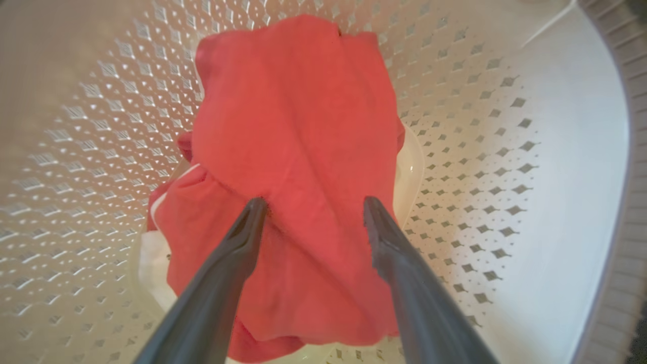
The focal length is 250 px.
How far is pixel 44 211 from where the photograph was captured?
0.372ft

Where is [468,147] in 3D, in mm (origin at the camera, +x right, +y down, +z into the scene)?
(99, -19, 166)

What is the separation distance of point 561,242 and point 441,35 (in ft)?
0.382

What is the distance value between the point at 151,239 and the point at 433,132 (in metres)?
0.228

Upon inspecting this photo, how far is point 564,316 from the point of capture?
92 millimetres

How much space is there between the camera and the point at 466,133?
164 millimetres

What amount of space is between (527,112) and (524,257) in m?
0.075

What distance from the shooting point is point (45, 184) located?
0.108 m

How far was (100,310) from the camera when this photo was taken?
0.155 m

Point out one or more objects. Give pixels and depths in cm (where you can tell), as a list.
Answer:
- basket (505, 152): 14.2 cm
- clothing (293, 110)

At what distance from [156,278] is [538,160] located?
0.256 m

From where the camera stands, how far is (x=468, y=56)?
133 mm

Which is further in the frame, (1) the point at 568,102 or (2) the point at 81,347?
(2) the point at 81,347

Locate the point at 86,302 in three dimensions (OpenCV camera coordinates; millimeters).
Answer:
(-146, 79, 147)

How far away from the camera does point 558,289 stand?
0.098m

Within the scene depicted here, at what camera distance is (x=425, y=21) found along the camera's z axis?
0.427 ft

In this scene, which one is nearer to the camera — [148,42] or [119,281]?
[148,42]
